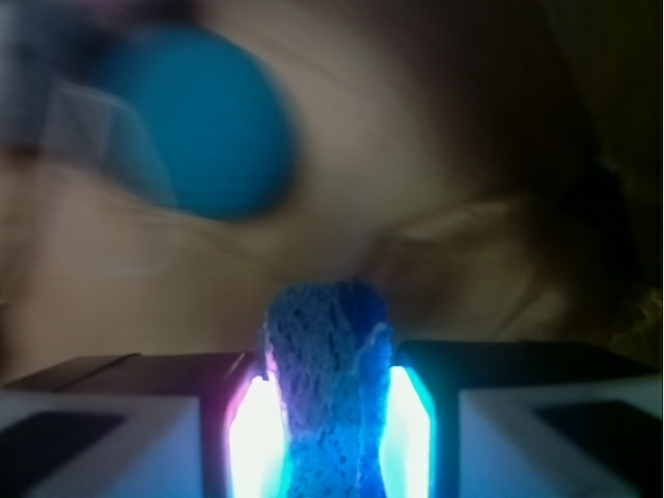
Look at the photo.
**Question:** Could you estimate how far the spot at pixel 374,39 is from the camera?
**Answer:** approx. 3.7 inches

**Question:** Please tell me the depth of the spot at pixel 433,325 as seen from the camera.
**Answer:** approx. 4.7 inches

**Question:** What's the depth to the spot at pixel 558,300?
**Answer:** approx. 4.5 inches

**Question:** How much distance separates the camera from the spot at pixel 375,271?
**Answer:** approx. 4.6 inches

